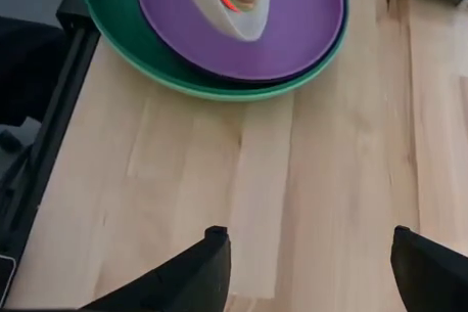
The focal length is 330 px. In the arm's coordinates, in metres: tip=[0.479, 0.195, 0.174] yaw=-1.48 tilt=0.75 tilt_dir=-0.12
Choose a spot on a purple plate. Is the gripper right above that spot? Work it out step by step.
Purple plate: pixel (303, 21)
Spot straight below the gripper: (254, 282)
Gap right in the picture ≈ 0.035 m
Gap up in the picture ≈ 0.245 m
Picture right, in the arm's axes = (cos(yaw), sin(yaw)) = (cos(-1.48), sin(-1.48)) = (0.091, -0.996)
Picture up, in the arm's axes = (-sin(yaw), cos(yaw)) = (0.996, 0.091)
Move = gap right × picture right + gap up × picture up = 0.035 × (0.091, -0.996) + 0.245 × (0.996, 0.091) = (0.247, -0.013) m
New position = tip + move = (0.479, 0.195) + (0.247, -0.013) = (0.726, 0.182) m
Distance to move = √(0.247² + (-0.013)²) = 0.247 m
Lined up (within 0.02 m)? 0.247 ≥ 0.02, so no
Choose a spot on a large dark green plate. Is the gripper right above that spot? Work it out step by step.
Large dark green plate: pixel (122, 27)
Spot straight below the gripper: (254, 282)
Gap right in the picture ≈ -0.132 m
Gap up in the picture ≈ 0.216 m
Picture right, in the arm's axes = (cos(yaw), sin(yaw)) = (cos(-1.48), sin(-1.48)) = (0.091, -0.996)
Picture up, in the arm's axes = (-sin(yaw), cos(yaw)) = (0.996, 0.091)
Move = gap right × picture right + gap up × picture up = -0.132 × (0.091, -0.996) + 0.216 × (0.996, 0.091) = (0.203, 0.151) m
New position = tip + move = (0.479, 0.195) + (0.203, 0.151) = (0.682, 0.346) m
Distance to move = √(0.203² + 0.151²) = 0.253 m
Lined up (within 0.02 m)? 0.253 ≥ 0.02, so no
